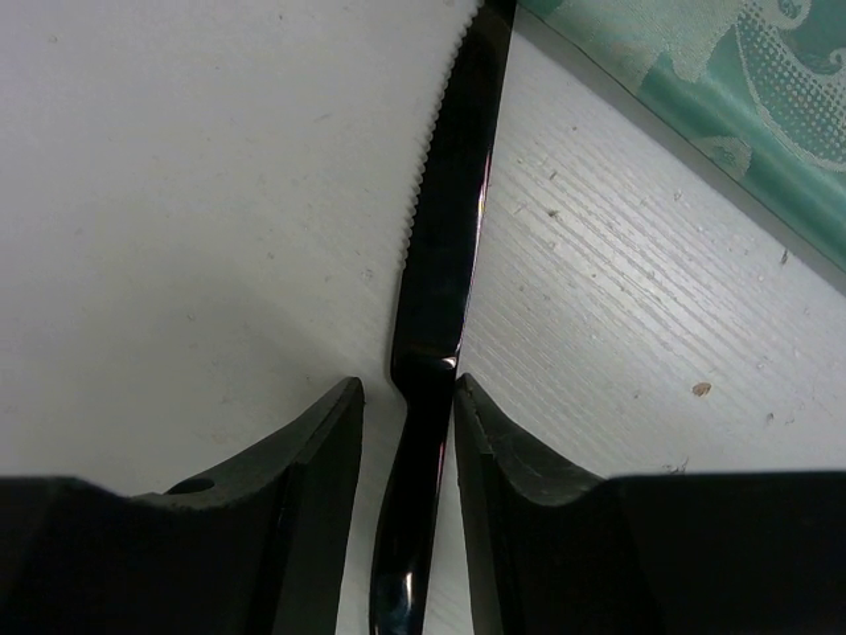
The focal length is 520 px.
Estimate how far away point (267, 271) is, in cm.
14.7
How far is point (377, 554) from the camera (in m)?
0.153
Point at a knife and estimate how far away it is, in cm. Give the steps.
Location: (454, 185)
Opposite edges: (397, 310), (465, 320)
Size in pixels = √((465 - 397)² + (320 - 310)²) = 69 px
Physical size ≈ 2.0 cm
Depth = focal length · physical size / size in pixels = 520 · 2.0 / 69 = 15.1 cm
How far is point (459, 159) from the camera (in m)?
0.147
